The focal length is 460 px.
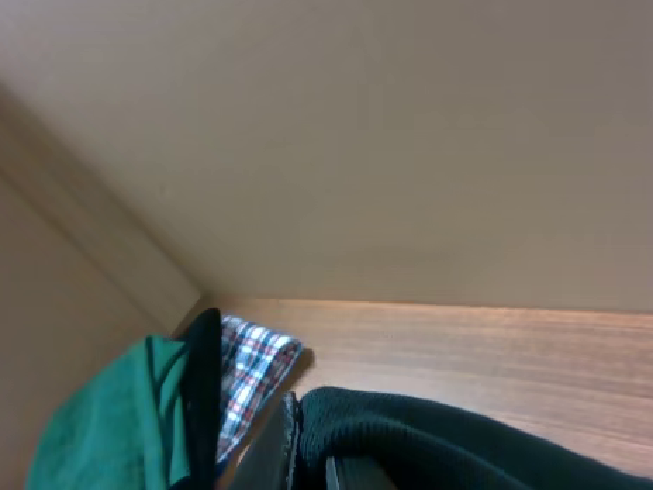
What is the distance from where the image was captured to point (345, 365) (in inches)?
24.42

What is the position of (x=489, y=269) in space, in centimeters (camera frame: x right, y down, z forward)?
(18.5, 2.8, 52.1)

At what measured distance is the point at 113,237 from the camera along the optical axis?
2.777ft

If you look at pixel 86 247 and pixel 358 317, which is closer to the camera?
pixel 358 317

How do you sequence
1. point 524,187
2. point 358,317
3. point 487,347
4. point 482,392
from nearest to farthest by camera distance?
1. point 524,187
2. point 482,392
3. point 487,347
4. point 358,317

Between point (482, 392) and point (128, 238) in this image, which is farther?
point (128, 238)

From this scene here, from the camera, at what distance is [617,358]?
44.1 centimetres

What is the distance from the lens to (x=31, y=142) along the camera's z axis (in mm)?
756

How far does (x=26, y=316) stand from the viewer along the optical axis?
2.424ft

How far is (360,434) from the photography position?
0.239ft

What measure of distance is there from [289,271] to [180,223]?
0.711 feet

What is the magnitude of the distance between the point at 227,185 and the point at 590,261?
45.3 centimetres

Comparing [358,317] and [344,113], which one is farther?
[358,317]

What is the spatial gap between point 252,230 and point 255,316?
0.647 ft

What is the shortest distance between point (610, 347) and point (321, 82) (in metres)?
0.39

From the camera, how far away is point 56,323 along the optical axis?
771 millimetres

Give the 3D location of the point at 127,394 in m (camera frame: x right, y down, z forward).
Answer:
(-0.267, 0.201, 0.604)

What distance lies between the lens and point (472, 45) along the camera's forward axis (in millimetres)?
347

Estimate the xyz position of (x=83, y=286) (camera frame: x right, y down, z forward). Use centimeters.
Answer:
(-43.6, 7.5, 80.8)

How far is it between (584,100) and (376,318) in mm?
400

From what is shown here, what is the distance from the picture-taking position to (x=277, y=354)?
0.64m

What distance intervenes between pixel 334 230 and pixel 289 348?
0.610ft

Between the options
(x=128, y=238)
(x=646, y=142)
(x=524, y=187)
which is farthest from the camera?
(x=128, y=238)
